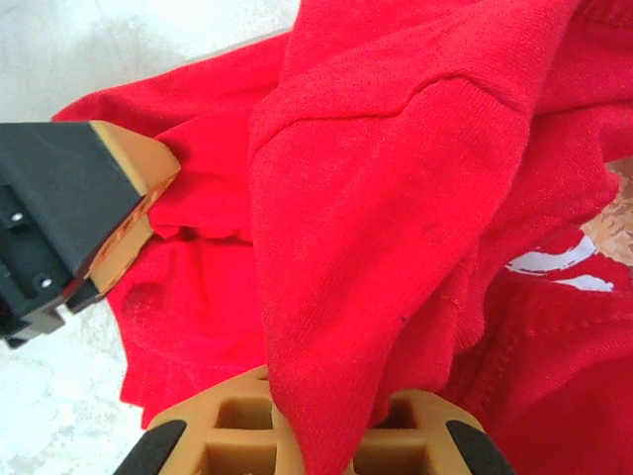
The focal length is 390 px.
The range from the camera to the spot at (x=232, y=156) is 0.192 m.
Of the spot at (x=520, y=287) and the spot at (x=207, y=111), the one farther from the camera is the spot at (x=207, y=111).
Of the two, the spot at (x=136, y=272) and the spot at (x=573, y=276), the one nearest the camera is the spot at (x=573, y=276).
